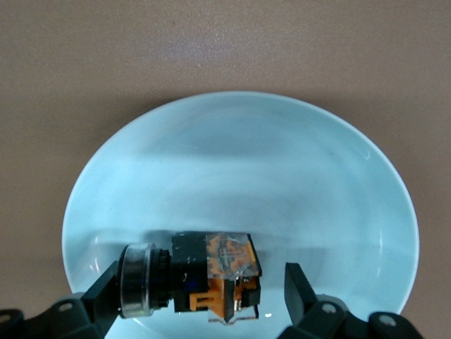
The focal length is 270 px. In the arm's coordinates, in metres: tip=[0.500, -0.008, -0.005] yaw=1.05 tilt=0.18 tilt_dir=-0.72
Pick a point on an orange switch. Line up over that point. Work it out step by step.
Orange switch: pixel (212, 277)
Going straight down, the gripper lands at: (209, 270)
Offset right in the picture ≈ 0.004 m
Offset up in the picture ≈ 0.019 m, ignoring height (the point only appears below the landing spot because of the viewpoint)
Picture right, in the arm's axes = (cos(yaw), sin(yaw)) = (cos(1.05), sin(1.05)) = (0.498, 0.867)
Picture up, in the arm's axes = (-sin(yaw), cos(yaw)) = (-0.867, 0.498)
Move = offset right · picture right + offset up · picture up = 0.004 · (0.498, 0.867) + 0.019 · (-0.867, 0.498) = (-0.014, 0.013) m
Target = tip + move = (0.500, -0.008) + (-0.014, 0.013) = (0.486, 0.005) m
Distance to move = √((-0.014)² + 0.013²) = 0.019 m
Lined up before the move (within 0.02 m)? 0.019 < 0.02, so yes
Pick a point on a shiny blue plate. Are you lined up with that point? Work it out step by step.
Shiny blue plate: pixel (268, 170)
Going straight down, the gripper lands at: (209, 270)
Offset right in the picture ≈ 0.033 m
Offset up in the picture ≈ 0.063 m
Picture right, in the arm's axes = (cos(yaw), sin(yaw)) = (cos(1.05), sin(1.05)) = (0.498, 0.867)
Picture up, in the arm's axes = (-sin(yaw), cos(yaw)) = (-0.867, 0.498)
Move = offset right · picture right + offset up · picture up = 0.033 · (0.498, 0.867) + 0.063 · (-0.867, 0.498) = (-0.038, 0.060) m
Target = tip + move = (0.500, -0.008) + (-0.038, 0.060) = (0.462, 0.052) m
Distance to move = √((-0.038)² + 0.060²) = 0.071 m
Lined up (within 0.02 m)? 0.071 ≥ 0.02, so no
